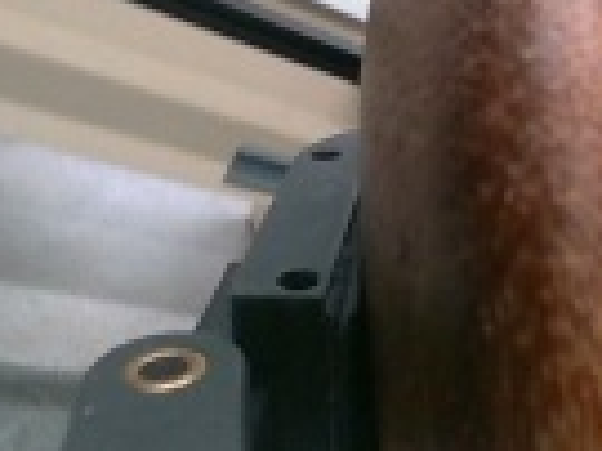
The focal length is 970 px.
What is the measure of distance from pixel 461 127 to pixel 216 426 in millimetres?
27

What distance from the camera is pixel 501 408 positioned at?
66 millimetres

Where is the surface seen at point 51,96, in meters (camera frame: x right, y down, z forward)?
(-0.341, -0.185, 1.430)

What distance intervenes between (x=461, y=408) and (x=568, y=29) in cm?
2.8

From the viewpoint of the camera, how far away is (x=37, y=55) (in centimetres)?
138.8

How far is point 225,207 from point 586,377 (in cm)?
225.6

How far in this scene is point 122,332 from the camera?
5.724 feet

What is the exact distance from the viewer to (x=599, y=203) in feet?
0.212

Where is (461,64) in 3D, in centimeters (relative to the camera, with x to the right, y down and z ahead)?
(1.2, -1.1, 6.8)

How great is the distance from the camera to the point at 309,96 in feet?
4.994

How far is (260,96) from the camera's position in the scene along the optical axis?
4.930 feet

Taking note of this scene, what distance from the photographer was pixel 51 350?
163.3 cm

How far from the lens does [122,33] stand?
54.76 inches

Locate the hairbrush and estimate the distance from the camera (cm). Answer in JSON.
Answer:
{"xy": [510, 288], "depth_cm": 6.5}
